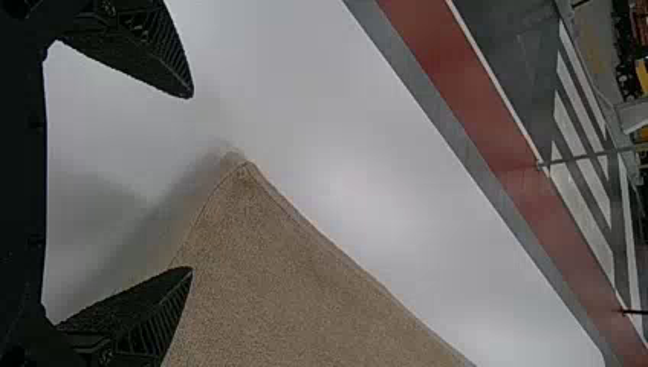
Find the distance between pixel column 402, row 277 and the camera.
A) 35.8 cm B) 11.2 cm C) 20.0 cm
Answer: A) 35.8 cm
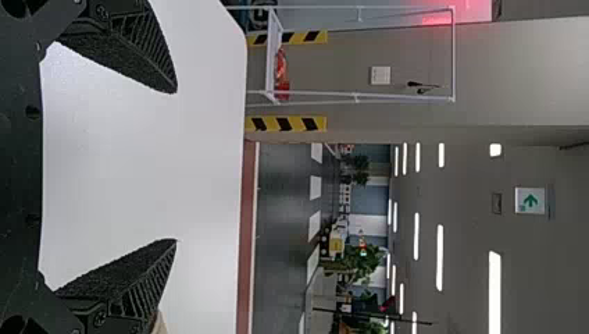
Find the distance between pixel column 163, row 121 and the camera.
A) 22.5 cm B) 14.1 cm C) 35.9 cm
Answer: C) 35.9 cm
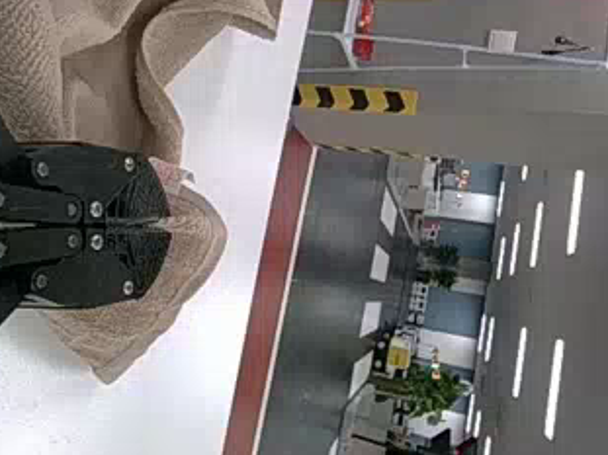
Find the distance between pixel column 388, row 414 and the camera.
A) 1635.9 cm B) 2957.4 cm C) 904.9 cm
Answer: C) 904.9 cm
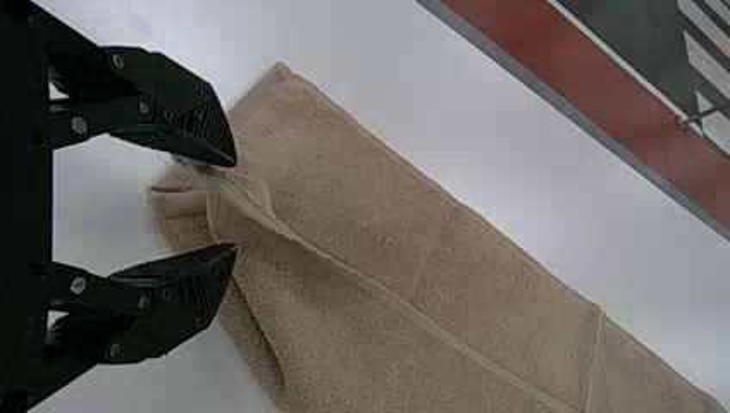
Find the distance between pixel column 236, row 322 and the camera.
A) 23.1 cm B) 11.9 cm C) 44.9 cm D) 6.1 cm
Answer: A) 23.1 cm
